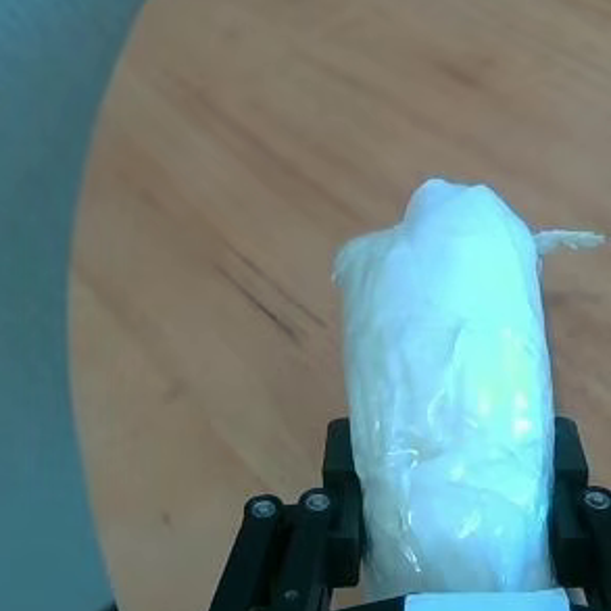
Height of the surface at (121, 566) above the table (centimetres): 0
